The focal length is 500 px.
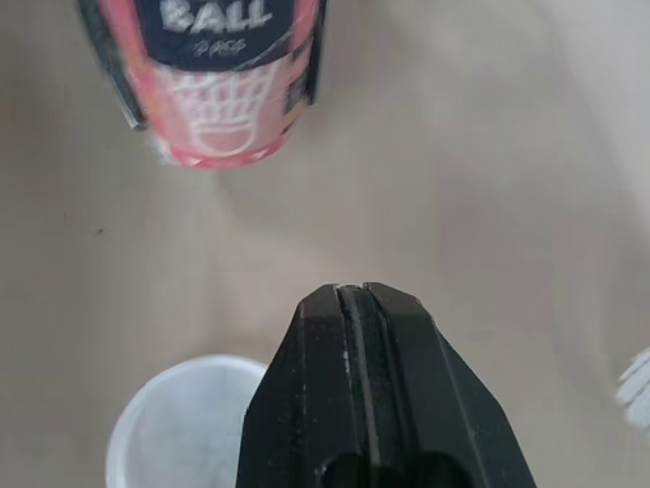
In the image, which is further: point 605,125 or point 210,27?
point 605,125

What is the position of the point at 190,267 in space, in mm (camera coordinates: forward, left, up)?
(192, 52, -9)

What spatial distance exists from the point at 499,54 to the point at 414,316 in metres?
0.216

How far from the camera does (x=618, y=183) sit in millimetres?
225

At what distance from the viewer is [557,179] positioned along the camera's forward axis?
0.222 m

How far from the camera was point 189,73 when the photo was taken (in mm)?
123

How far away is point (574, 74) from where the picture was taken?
9.79 inches

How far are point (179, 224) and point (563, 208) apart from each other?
16.1cm

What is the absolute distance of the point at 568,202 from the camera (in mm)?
218

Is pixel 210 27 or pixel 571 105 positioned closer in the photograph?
pixel 210 27

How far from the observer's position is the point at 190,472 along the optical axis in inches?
6.48

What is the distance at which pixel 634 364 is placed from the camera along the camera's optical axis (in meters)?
0.191

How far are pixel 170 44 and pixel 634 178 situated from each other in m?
0.207

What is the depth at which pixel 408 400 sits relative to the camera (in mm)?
62

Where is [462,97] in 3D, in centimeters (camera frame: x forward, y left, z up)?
(23.5, -6.4, 6.8)

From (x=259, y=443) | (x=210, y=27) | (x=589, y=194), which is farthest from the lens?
(x=589, y=194)

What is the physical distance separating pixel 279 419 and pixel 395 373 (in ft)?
0.053

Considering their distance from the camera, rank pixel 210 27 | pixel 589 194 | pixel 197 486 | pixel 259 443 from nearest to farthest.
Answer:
pixel 259 443 → pixel 210 27 → pixel 197 486 → pixel 589 194

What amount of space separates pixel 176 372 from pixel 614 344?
164mm

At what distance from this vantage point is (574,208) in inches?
8.54

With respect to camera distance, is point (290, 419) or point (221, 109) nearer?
point (290, 419)

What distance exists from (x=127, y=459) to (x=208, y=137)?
0.109 meters

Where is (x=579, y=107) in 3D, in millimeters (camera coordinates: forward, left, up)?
(240, -120, 64)
